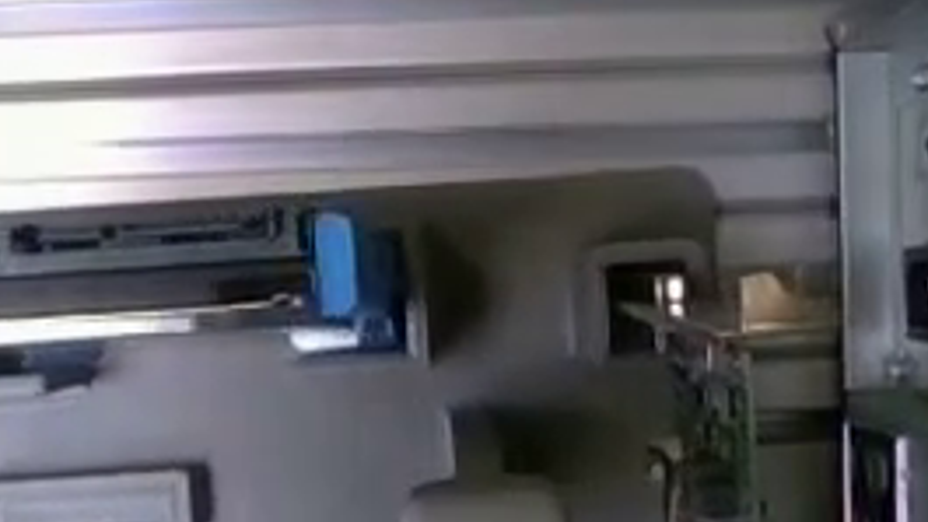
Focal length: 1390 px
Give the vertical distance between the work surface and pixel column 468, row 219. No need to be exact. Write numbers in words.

zero centimetres

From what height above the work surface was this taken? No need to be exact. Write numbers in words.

thirty-seven centimetres

